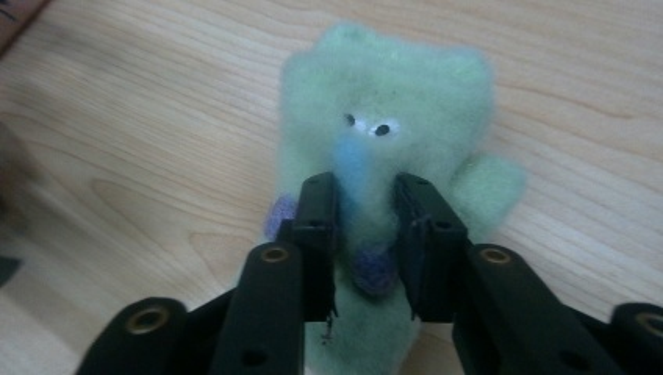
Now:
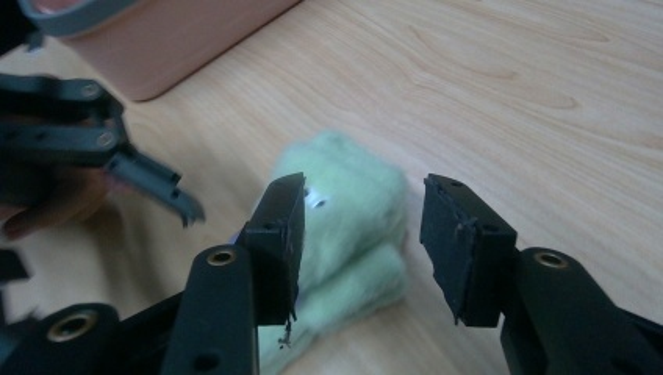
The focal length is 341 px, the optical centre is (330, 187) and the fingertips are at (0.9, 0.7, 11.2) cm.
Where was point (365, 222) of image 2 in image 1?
[461, 142]
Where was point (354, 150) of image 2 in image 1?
[382, 43]
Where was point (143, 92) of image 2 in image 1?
out of view
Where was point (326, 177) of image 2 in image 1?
[377, 90]
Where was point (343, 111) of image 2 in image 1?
[302, 11]
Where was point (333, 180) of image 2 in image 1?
[391, 91]
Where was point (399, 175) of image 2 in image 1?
[481, 60]
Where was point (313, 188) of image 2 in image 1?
[361, 112]
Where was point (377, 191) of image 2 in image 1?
[465, 91]
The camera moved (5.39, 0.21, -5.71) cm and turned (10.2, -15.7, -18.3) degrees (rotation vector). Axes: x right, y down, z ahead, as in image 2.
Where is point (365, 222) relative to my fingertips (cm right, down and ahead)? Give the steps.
In image 1: (461, 142)
Lens distortion: small
With the camera's turn undone = (461, 142) rotated by (-10.2, 15.7, 18.3) degrees = (583, 267)
Shift in x = 583 - 365 = 218 px
Pixels from centre = 583 - 330 = 253 px
Depth = (focal length × move right - pixels from centre × move ahead) / shift = (341 × 5.39 - 253 × (-5.71)) / 218 = (1837.99 - (-1444.63)) / 218 = 3282.62 / 218 = 15.1 cm
Right of the camera = (x - centre x) × depth / focal length = (365 - 330) × 15.1 / 341 = 1.5 cm
Down from the camera = (y - centre y) × depth / focal length = (222 - 187) × 15.1 / 341 = 1.5 cm
From the fingertips = (right, down, depth) - fingertips = (1.5, 1.5, 15.1) - (0.9, 0.7, 11.2) = (0.6, 0.8, 3.9) cm
Between the fingers? no
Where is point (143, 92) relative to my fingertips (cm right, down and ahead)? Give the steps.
In image 1: out of view, so can't triangulate
Depth by eye ≈ 29.2 cm
Right of the camera ≈ -16.2 cm
Down from the camera ≈ -8.1 cm
From the fingertips = (right, down, depth) - fingertips = (-16.2, -8.1, 29.2) - (0.9, 0.7, 11.2) = (-17.1, -8.8, 18.0) cm
Between the fingers? no
